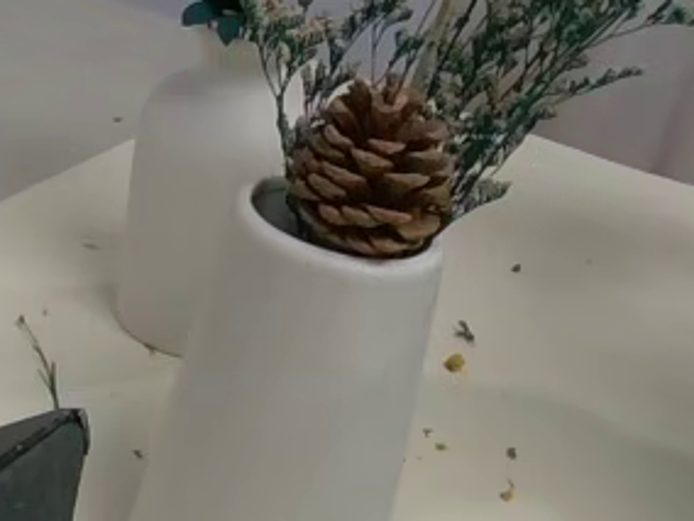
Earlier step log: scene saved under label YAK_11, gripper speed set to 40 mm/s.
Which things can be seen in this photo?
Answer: Two white vases, a pine cone, dried plant sprigs, some blue-green leaves, scattered plant bits and part of a dark grey object are in view.
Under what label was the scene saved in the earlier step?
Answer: YAK_11
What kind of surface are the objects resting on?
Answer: They are on a pale, off-white tabletop.
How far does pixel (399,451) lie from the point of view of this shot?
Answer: 26.1 cm.
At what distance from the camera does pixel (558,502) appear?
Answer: 38.7 cm.
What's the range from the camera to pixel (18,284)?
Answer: 43.8 cm.
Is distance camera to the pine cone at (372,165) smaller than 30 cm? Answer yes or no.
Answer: Yes.
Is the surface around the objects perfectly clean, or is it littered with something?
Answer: It is littered with small dried bits of plant debris.
